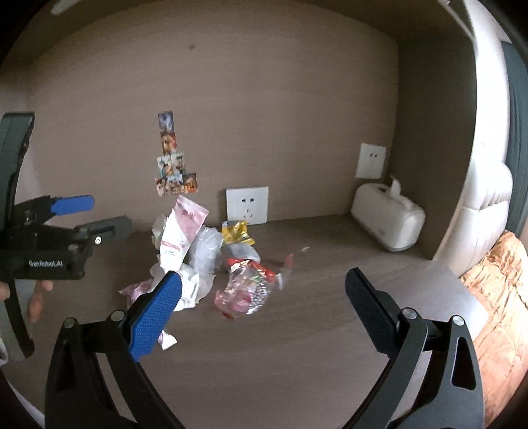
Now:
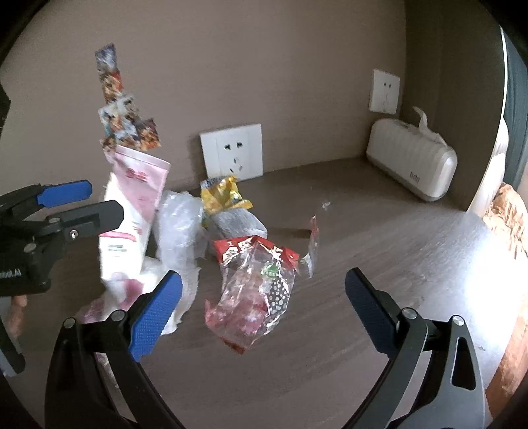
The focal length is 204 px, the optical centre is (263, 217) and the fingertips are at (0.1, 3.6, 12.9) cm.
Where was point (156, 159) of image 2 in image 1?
[201, 207]
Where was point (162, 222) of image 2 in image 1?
[198, 243]
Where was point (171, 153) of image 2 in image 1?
[205, 198]
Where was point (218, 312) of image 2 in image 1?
[223, 298]
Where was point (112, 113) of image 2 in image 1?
[167, 162]
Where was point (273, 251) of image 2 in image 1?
[260, 270]
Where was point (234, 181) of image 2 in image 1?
[245, 225]
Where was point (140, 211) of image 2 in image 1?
[186, 234]
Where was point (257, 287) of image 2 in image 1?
[247, 287]
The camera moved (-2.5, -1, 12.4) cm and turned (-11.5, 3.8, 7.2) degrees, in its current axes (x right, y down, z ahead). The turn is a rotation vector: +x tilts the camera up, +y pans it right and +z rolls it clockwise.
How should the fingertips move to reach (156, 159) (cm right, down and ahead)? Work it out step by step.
Same point in image 1: (201, 207)
Lens distortion: too large to triangulate
Depth by eye ≈ 14.0 cm
Right of the camera ≈ -8.4 cm
Down from the camera ≈ -4.6 cm
From the fingertips = (right, down, depth) − fingertips = (-8.4, -4.6, 14.0) − (0.1, 3.6, 12.9) = (-8.5, -8.2, 1.1) cm
Between the fingers? no
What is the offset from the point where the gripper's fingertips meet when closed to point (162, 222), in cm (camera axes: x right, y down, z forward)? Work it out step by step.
Same point in image 1: (198, 243)
Lens distortion: too large to triangulate
Depth by eye ≈ 15.6 cm
Right of the camera ≈ -8.5 cm
Down from the camera ≈ 0.4 cm
From the fingertips = (right, down, depth) − fingertips = (-8.5, 0.4, 15.6) − (0.1, 3.6, 12.9) = (-8.6, -3.2, 2.7) cm
Between the fingers? no
